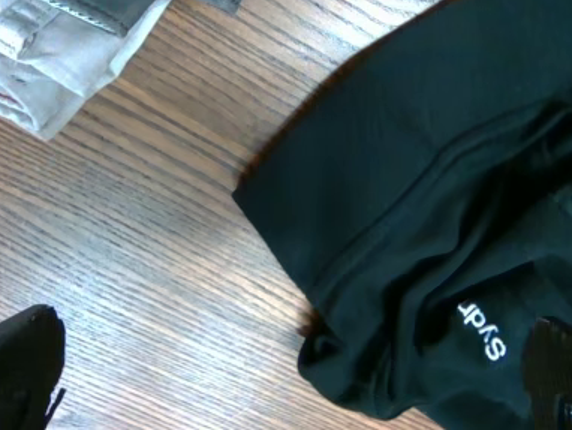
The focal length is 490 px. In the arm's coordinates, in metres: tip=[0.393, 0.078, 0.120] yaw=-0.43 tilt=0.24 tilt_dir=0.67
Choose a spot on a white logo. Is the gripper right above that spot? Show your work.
White logo: pixel (496, 348)
Going straight down, the gripper lands at: (264, 174)
Gap right in the picture ≈ 0.095 m
Gap up in the picture ≈ -0.068 m
Picture right, in the arm's axes = (cos(yaw), sin(yaw)) = (cos(-0.43), sin(-0.43)) = (0.909, -0.417)
Picture up, in the arm's axes = (-sin(yaw), cos(yaw)) = (0.417, 0.909)
Move = gap right × picture right + gap up × picture up = 0.095 × (0.909, -0.417) + (-0.068) × (0.417, 0.909) = (0.058, -0.101) m
Goal = tip + move = (0.393, 0.078) + (0.058, -0.101) = (0.451, -0.023) m
Length of the move = √(0.058² + (-0.101)²) = 0.116 m
Lined up (within 0.02 m)? 0.116 ≥ 0.02, so no
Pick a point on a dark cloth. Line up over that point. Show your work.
Dark cloth: pixel (499, 188)
Going straight down, the gripper lands at: (264, 174)
Gap right in the picture ≈ 0.103 m
Gap up in the picture ≈ -0.006 m
Picture right, in the arm's axes = (cos(yaw), sin(yaw)) = (cos(-0.43), sin(-0.43)) = (0.909, -0.417)
Picture up, in the arm's axes = (-sin(yaw), cos(yaw)) = (0.417, 0.909)
Move = gap right × picture right + gap up × picture up = 0.103 × (0.909, -0.417) + (-0.006) × (0.417, 0.909) = (0.091, -0.048) m
Goal = tip + move = (0.393, 0.078) + (0.091, -0.048) = (0.484, 0.030) m
Length of the move = √(0.091² + (-0.048)²) = 0.103 m
Lined up to begin with (within 0.02 m)? 0.103 ≥ 0.02, so no
